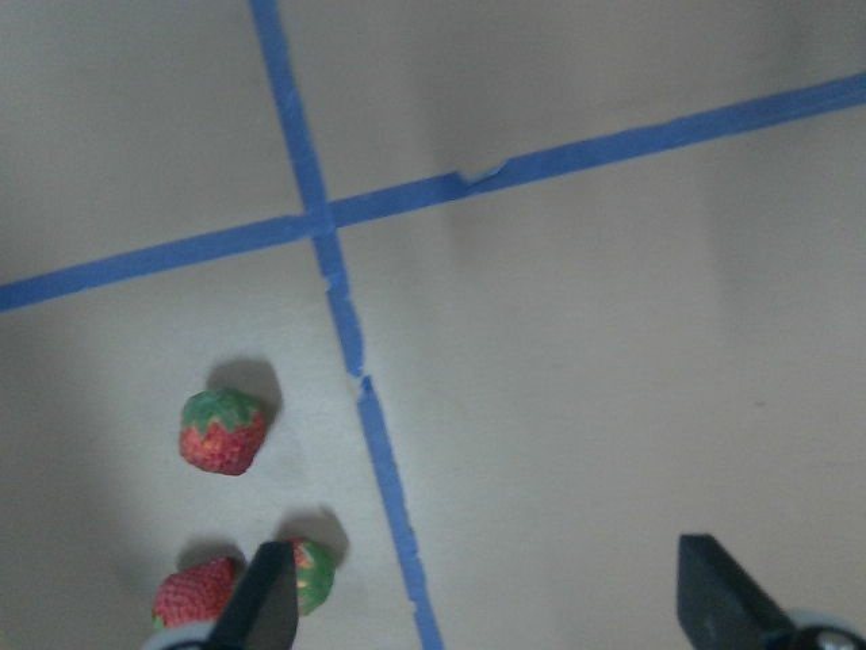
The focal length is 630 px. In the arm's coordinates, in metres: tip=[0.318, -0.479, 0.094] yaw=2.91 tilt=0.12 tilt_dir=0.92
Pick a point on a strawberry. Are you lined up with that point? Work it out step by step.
Strawberry: pixel (223, 420)
Spot straight below the gripper: (478, 421)
Offset right in the image ~ -0.093 m
Offset up in the image ~ 0.011 m
Image right, in the arm's axes = (cos(yaw), sin(yaw)) = (cos(2.91), sin(2.91)) = (-0.973, 0.230)
Image up, in the arm's axes = (-sin(yaw), cos(yaw)) = (-0.230, -0.973)
Move = offset right * image right + offset up * image up = -0.093 * (-0.973, 0.230) + 0.011 * (-0.230, -0.973) = (0.088, -0.032) m
New position = tip + move = (0.318, -0.479) + (0.088, -0.032) = (0.406, -0.511) m
Distance to move = sqrt(0.088**2 + (-0.032)**2) = 0.094 m
Lined up (within 0.02 m)? 0.094 >= 0.02, so no
